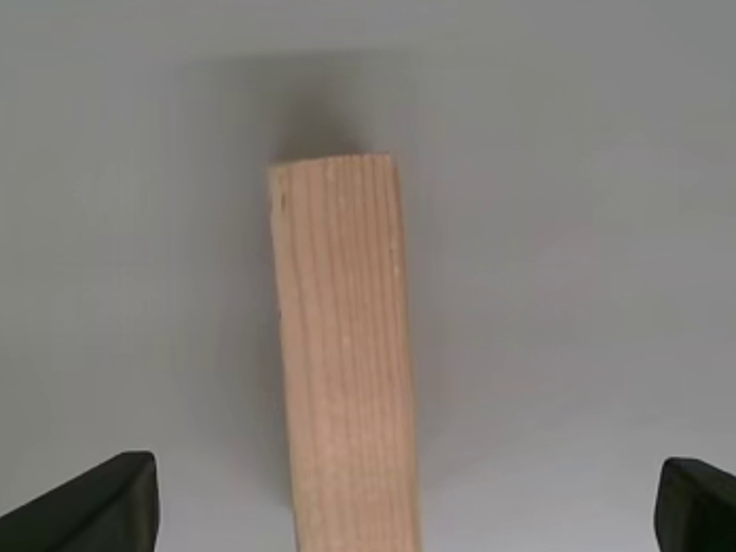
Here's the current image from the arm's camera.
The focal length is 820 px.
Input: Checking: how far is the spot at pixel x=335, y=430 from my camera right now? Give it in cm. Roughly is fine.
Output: 23
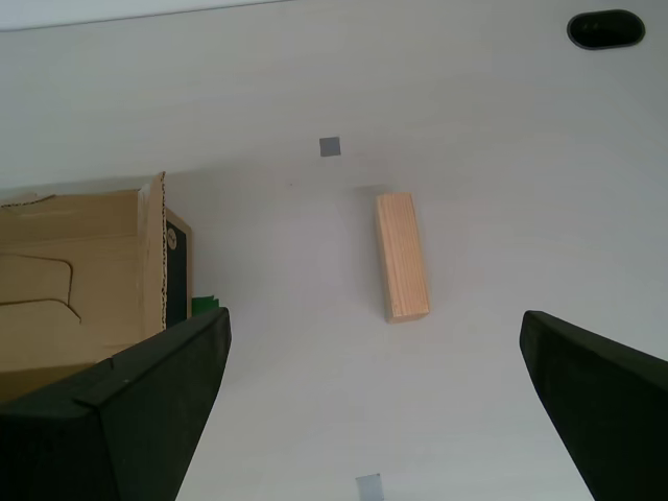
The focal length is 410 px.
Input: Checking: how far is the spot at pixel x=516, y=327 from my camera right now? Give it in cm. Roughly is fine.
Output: 43
